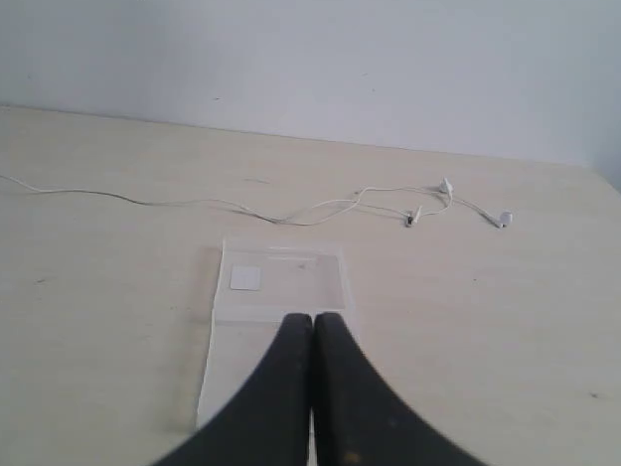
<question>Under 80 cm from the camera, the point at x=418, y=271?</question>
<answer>yes</answer>
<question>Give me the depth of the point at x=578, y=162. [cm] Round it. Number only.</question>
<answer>73</answer>
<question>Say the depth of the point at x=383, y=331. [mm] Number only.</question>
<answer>400</answer>
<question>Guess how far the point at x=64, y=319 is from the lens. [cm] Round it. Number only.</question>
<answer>37</answer>
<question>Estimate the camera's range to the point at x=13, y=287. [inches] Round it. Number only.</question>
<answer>15</answer>
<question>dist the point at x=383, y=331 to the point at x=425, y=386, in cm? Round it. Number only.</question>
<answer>6</answer>
